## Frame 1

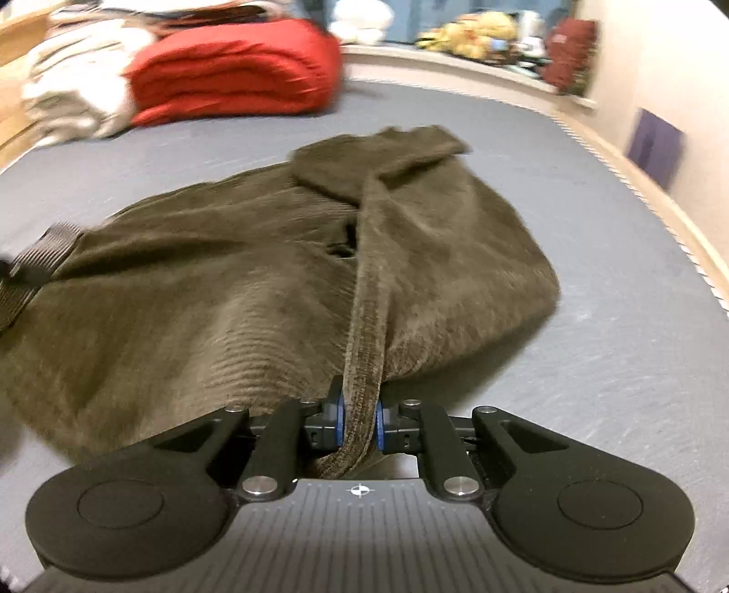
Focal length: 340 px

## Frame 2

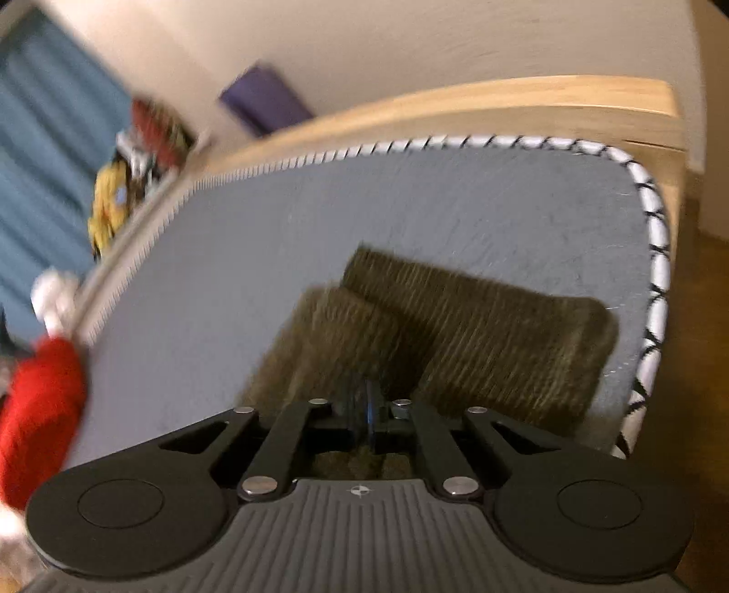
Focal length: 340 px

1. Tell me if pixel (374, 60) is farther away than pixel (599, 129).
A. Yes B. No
A. Yes
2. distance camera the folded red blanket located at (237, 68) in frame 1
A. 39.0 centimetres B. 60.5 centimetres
B. 60.5 centimetres
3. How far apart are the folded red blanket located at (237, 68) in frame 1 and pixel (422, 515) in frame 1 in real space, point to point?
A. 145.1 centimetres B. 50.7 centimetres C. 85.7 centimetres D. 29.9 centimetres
C. 85.7 centimetres
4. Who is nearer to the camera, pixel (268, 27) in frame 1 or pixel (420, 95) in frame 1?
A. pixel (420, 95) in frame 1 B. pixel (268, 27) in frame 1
B. pixel (268, 27) in frame 1
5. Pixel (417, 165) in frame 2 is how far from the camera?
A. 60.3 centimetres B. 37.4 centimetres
B. 37.4 centimetres
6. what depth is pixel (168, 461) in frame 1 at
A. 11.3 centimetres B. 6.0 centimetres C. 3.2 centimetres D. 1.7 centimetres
B. 6.0 centimetres
